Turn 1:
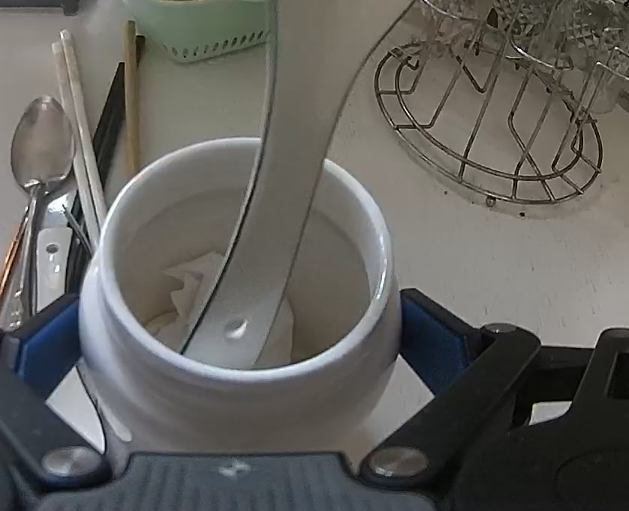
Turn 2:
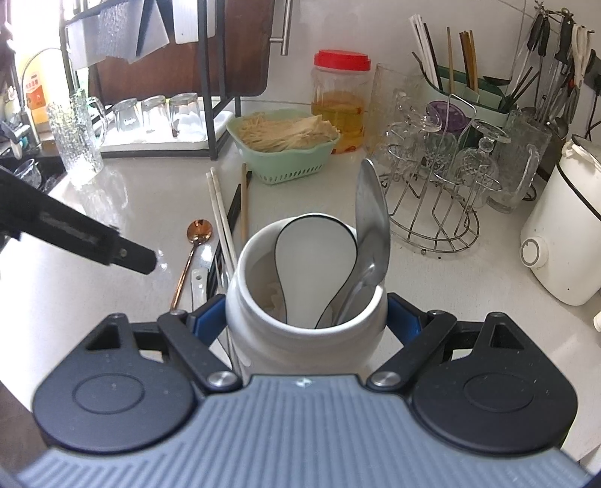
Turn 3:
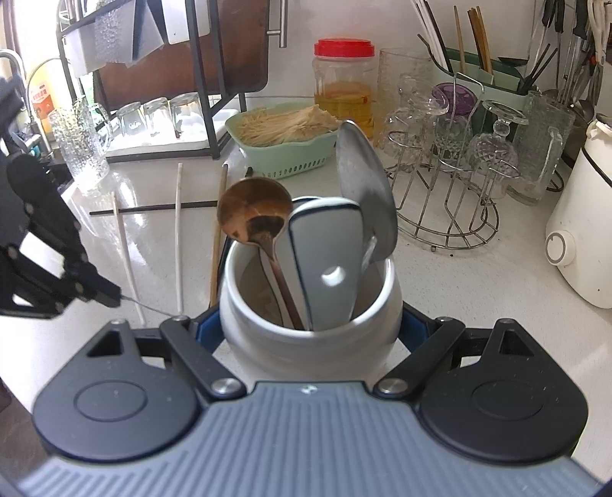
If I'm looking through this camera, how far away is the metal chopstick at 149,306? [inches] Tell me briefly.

9.1 inches.

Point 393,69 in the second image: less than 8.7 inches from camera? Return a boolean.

False

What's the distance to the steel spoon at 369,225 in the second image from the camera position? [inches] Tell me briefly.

Estimated at 4.5 inches.

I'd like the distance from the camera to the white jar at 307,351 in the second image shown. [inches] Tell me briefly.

Depth: 3.6 inches.

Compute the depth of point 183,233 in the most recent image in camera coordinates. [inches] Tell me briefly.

Approximately 11.8 inches.

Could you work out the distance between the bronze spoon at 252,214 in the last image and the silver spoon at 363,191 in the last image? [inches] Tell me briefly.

It comes to 1.6 inches.

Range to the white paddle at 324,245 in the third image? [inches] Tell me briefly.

Close to 3.1 inches.

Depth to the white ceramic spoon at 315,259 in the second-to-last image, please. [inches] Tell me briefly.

I'd say 5.1 inches.

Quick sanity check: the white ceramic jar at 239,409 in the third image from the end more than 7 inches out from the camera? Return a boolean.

False

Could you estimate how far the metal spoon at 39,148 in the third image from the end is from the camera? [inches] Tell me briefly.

Its depth is about 11.3 inches.

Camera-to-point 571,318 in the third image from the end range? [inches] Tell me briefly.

10.9 inches from the camera.

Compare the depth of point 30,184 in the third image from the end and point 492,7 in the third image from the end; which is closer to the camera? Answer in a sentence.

Point 30,184 in the third image from the end is in front.

